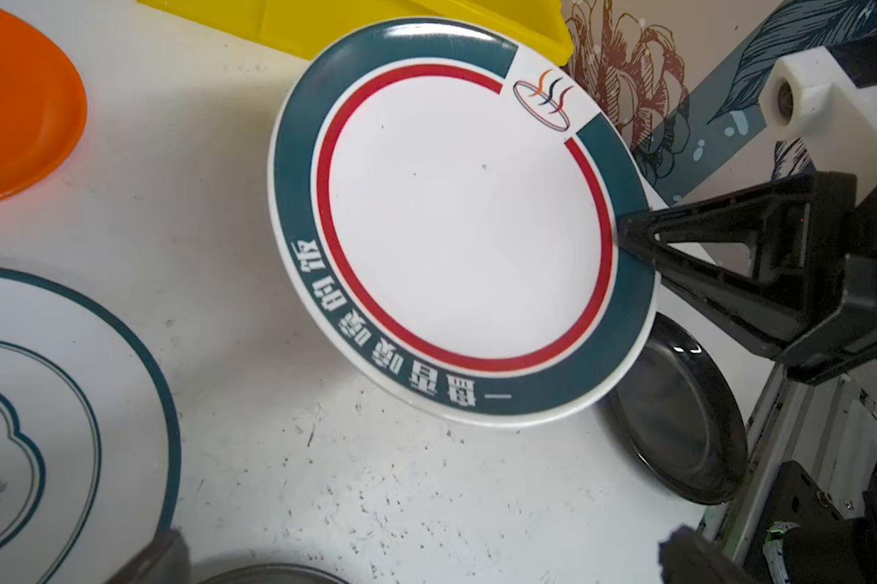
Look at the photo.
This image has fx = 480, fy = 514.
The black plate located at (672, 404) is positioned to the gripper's right.
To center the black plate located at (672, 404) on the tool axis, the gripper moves 207 mm to the right and 181 mm down.
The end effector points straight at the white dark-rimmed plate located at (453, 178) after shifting 14 mm to the right and 25 mm up.
